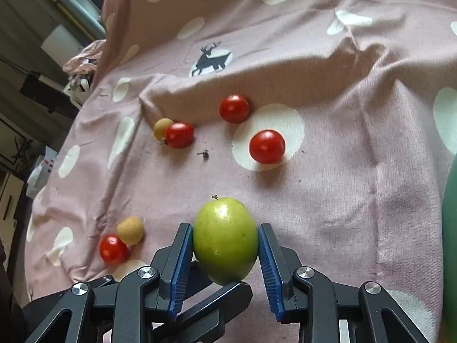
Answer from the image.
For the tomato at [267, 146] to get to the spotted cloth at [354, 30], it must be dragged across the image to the right.
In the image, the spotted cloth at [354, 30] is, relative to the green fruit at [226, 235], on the right.
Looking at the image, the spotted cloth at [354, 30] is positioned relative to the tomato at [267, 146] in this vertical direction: up.
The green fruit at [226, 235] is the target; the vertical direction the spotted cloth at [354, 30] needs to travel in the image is down.
